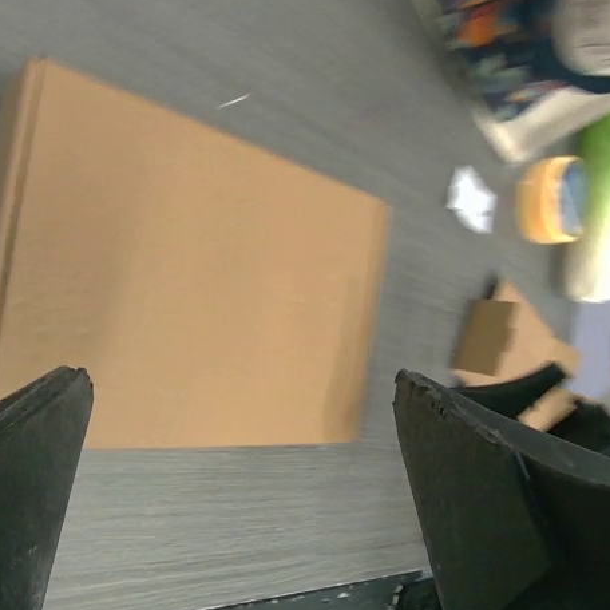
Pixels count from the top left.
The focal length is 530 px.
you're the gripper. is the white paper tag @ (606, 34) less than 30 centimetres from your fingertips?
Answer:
No
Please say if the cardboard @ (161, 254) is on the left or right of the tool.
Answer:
Left
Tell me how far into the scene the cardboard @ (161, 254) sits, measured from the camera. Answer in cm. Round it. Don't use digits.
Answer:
Twenty-eight centimetres
